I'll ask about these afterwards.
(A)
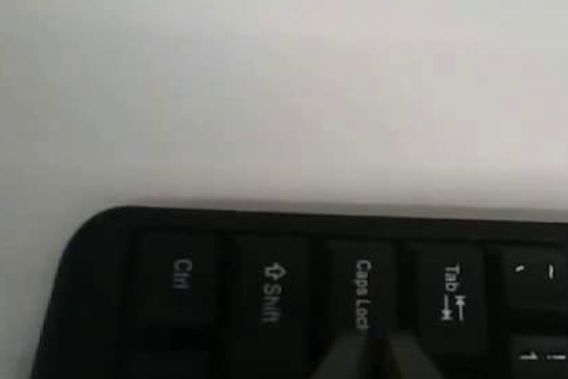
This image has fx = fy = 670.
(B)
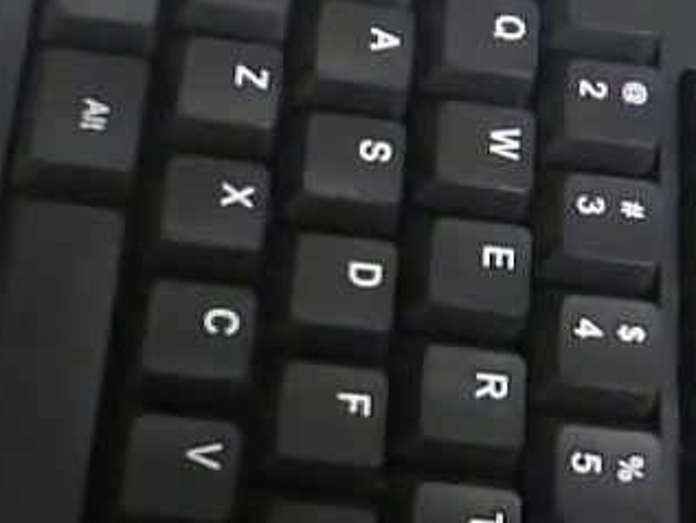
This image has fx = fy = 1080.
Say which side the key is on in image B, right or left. left
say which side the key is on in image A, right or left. right
